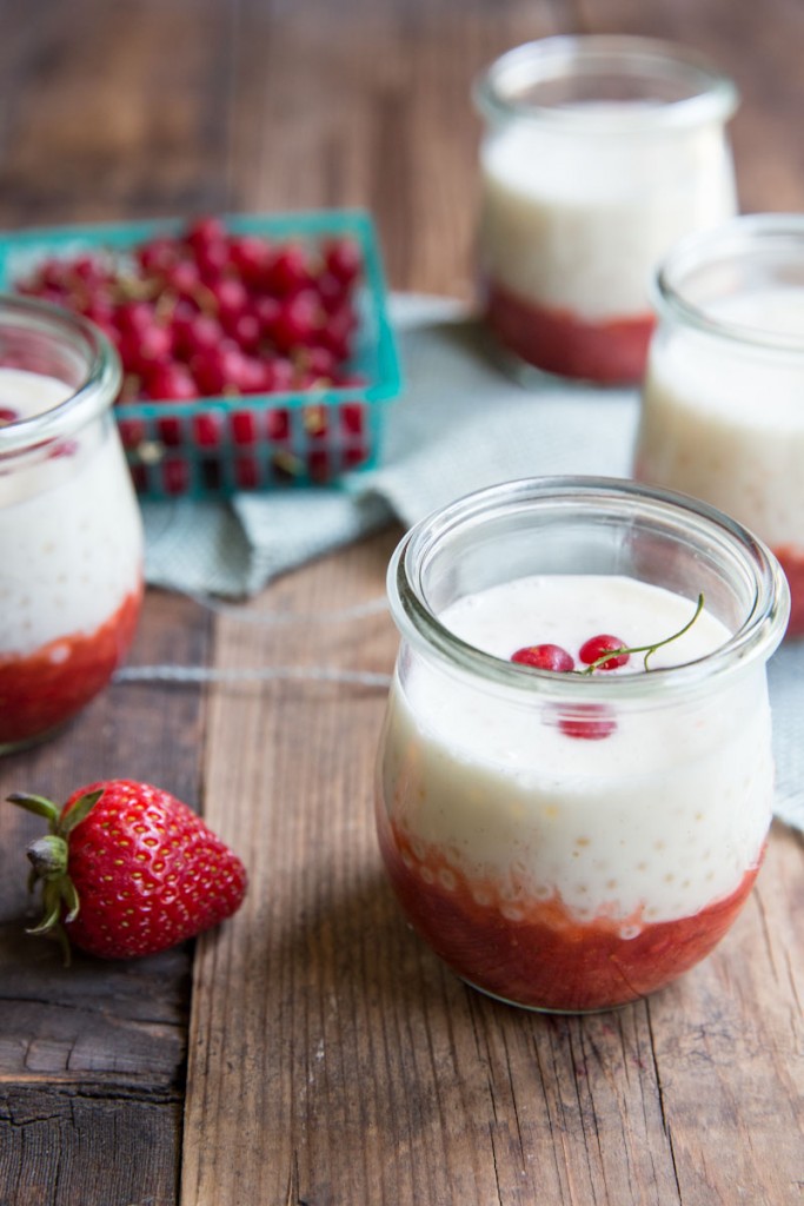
the pile of red currants at (224, 345) depth from viewpoint (centimetres): 55.6
depth to the jar rim at (590, 498) (centimetres): 40.0
the clear glass jar at (576, 756) z-depth (centimetres): 35.9
depth at the fresh strawberry at (130, 870) (centimetres): 38.8
the glass jar neck at (604, 547) camera distance (centimetres): 40.7
the point at (486, 547) camera depth (centimetres): 40.5
